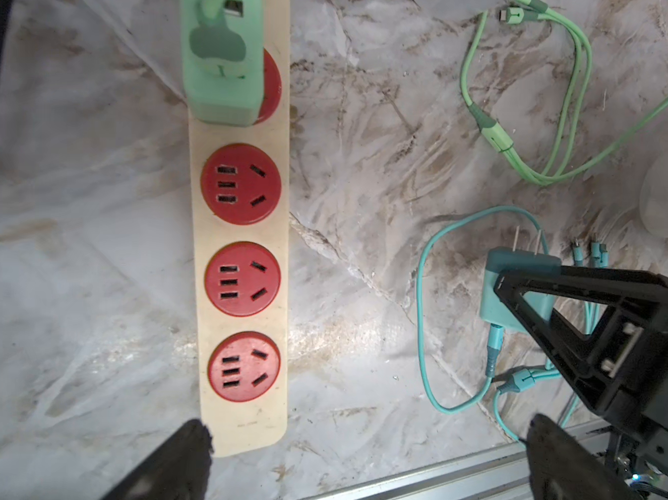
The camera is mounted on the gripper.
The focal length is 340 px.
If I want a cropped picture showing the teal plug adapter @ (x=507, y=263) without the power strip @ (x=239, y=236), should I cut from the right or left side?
left
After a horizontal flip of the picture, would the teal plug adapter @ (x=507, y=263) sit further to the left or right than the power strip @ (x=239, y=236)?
left
